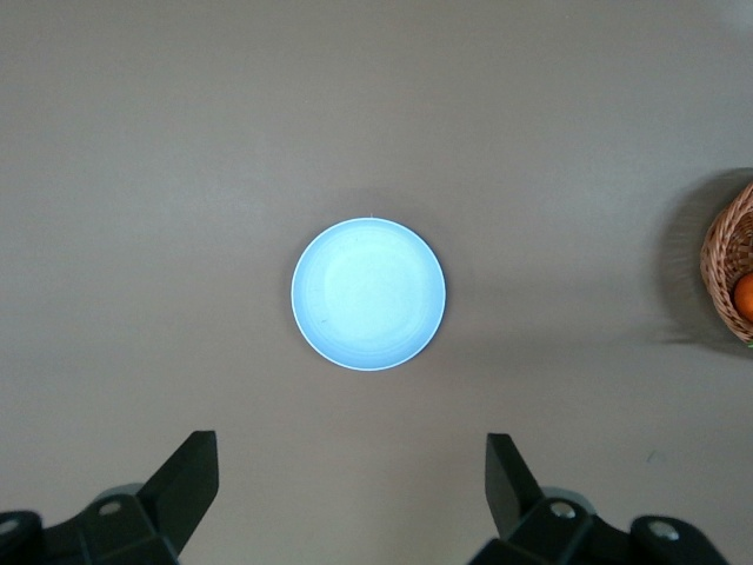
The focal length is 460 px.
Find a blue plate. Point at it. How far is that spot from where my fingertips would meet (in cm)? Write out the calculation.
Where the fingertips would meet: at (351, 460), depth ≈ 16.4 cm
Blue plate: at (367, 293), depth ≈ 60.8 cm
Ahead = object depth - fingertip depth = 60.8 - 16.4 = 44.4 cm
Right of the fingertips ≈ -0.6 cm
Down from the fingertips ≈ -5.4 cm
Total distance = √(ahead² + right² + down²) = √(44.4² + (-0.6)² + (-5.4)²) = 44.7 cm
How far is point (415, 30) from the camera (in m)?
0.577
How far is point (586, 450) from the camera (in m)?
0.635
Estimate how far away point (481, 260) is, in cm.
60.8
